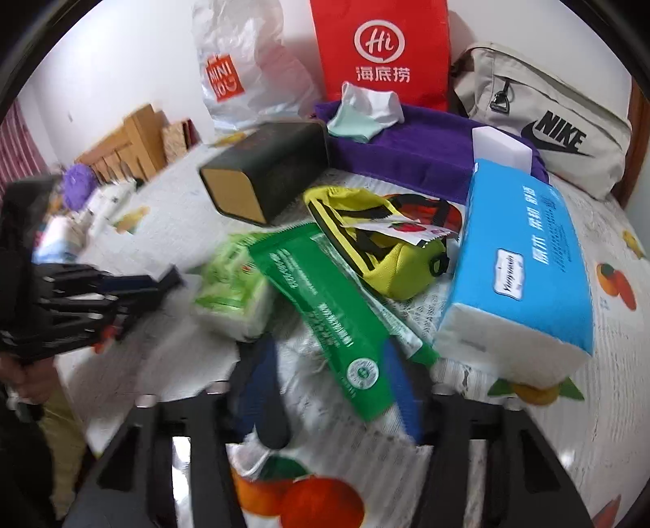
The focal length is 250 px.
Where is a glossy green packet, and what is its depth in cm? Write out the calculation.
Pixel: (353, 336)
Edges: (314, 331), (363, 298)
Apparent size = √((363 - 314)² + (331 - 298)²) = 59 px
True size ≈ 3.4 cm
Distance = focal length × true size / apparent size = 250 × 3.4 / 59 = 14.4 cm
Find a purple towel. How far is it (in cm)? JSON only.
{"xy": [423, 160], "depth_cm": 21.1}
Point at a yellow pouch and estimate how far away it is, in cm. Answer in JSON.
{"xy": [396, 268], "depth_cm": 14.0}
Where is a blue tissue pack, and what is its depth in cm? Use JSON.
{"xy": [518, 319], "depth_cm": 8.3}
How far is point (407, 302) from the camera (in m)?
0.16
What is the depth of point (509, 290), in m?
0.09
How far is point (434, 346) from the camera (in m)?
0.13
